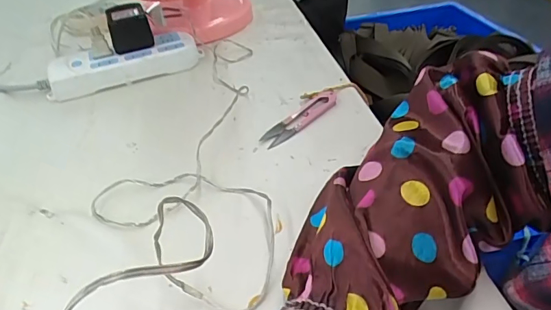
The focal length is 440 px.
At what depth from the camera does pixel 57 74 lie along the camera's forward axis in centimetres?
53.3

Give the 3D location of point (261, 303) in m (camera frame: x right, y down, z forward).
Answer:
(-0.009, 0.098, 0.291)

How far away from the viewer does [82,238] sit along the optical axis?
1.148 ft

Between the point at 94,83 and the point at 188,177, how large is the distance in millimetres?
237

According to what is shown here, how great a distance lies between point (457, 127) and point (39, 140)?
0.413 metres

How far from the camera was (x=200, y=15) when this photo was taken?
780 mm

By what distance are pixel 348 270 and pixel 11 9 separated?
1091 mm

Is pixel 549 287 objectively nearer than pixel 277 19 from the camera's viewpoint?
Yes

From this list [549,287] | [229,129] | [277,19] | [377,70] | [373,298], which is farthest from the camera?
[377,70]

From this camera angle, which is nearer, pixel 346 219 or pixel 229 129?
pixel 346 219

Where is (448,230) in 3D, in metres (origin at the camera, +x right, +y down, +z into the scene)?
(0.102, 0.044, 0.260)

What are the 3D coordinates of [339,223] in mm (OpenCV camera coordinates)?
(37, 39, 252)

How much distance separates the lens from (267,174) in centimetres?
39.6

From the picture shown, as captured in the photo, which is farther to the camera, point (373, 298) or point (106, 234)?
point (106, 234)

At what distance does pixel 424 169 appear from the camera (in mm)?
270

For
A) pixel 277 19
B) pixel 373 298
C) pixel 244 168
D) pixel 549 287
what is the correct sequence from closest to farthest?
pixel 373 298 → pixel 549 287 → pixel 244 168 → pixel 277 19

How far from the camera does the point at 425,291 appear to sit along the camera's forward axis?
0.782 feet

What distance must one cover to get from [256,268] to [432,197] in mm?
131

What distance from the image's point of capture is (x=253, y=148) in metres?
0.429

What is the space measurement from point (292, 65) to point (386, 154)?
29.4cm

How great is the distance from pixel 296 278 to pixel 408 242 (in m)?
0.068

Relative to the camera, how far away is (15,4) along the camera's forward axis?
3.317 ft

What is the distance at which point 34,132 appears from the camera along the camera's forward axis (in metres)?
0.482
